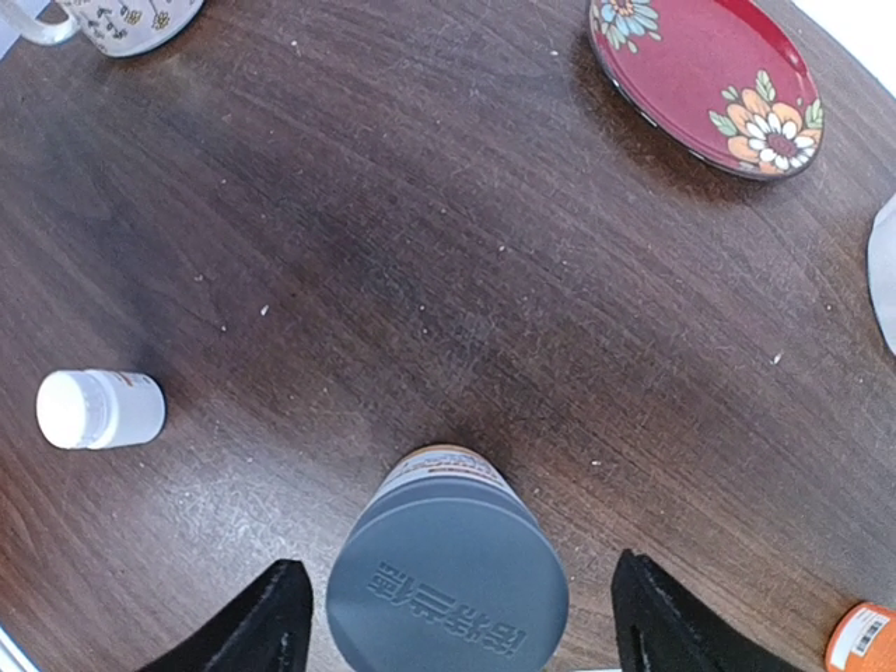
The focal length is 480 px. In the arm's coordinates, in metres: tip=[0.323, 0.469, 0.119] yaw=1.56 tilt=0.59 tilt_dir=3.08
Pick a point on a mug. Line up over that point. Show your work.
Mug: pixel (122, 27)
Where the gripper would land: (462, 586)
Offset right in the picture ≈ -0.189 m
Offset up in the picture ≈ 0.245 m
Picture right, in the arm's axes = (cos(yaw), sin(yaw)) = (cos(1.56), sin(1.56)) = (0.011, 1.000)
Picture up, in the arm's axes = (-sin(yaw), cos(yaw)) = (-1.000, 0.011)
Move = offset right × picture right + offset up × picture up = -0.189 × (0.011, 1.000) + 0.245 × (-1.000, 0.011) = (-0.247, -0.186) m
Goal = tip + move = (0.323, 0.469) + (-0.247, -0.186) = (0.076, 0.283) m
Distance to move = √((-0.247)² + (-0.186)²) = 0.309 m
Lined up before moving (within 0.02 m)? 0.309 ≥ 0.02, so no
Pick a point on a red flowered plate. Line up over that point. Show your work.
Red flowered plate: pixel (707, 69)
Where the gripper would land: (462, 586)
Offset right in the picture ≈ 0.151 m
Offset up in the picture ≈ 0.226 m
Picture right, in the arm's axes = (cos(yaw), sin(yaw)) = (cos(1.56), sin(1.56)) = (0.011, 1.000)
Picture up, in the arm's axes = (-sin(yaw), cos(yaw)) = (-1.000, 0.011)
Move = offset right × picture right + offset up × picture up = 0.151 × (0.011, 1.000) + 0.226 × (-1.000, 0.011) = (-0.224, 0.153) m
Goal = tip + move = (0.323, 0.469) + (-0.224, 0.153) = (0.099, 0.622) m
Distance to move = √((-0.224)² + 0.153²) = 0.271 m
Lined up before moving (within 0.02 m)? 0.271 ≥ 0.02, so no
